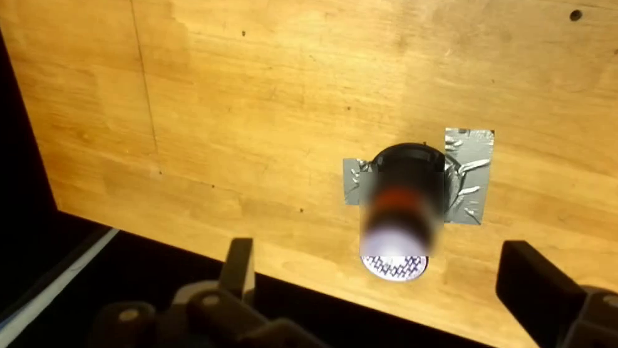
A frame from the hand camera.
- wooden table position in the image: (238, 101)
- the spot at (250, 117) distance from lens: 56.8 cm
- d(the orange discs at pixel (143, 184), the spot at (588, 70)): No orange discs in view
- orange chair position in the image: Not in this picture
